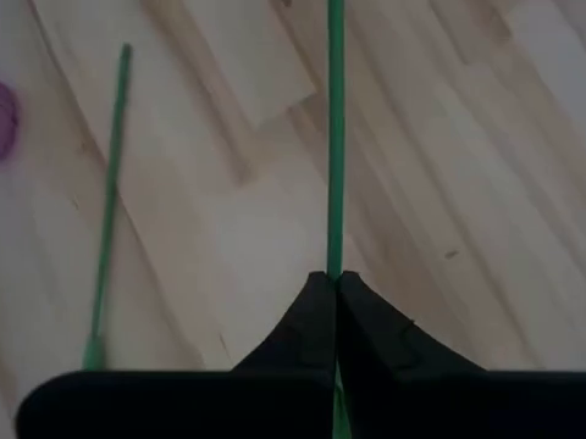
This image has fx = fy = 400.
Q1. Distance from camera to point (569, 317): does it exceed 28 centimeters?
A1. No

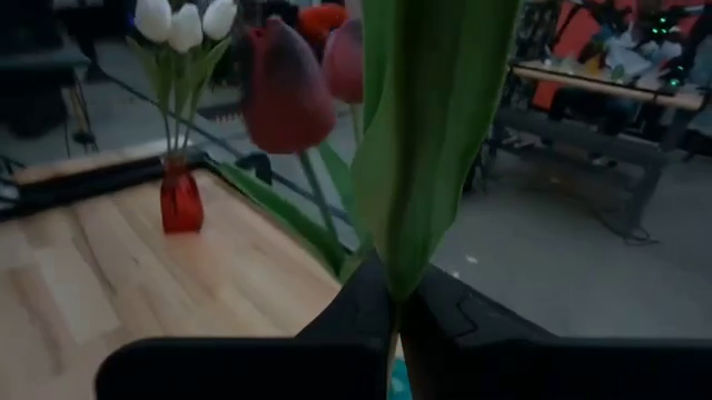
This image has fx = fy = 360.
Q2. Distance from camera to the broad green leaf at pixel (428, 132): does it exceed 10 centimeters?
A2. No

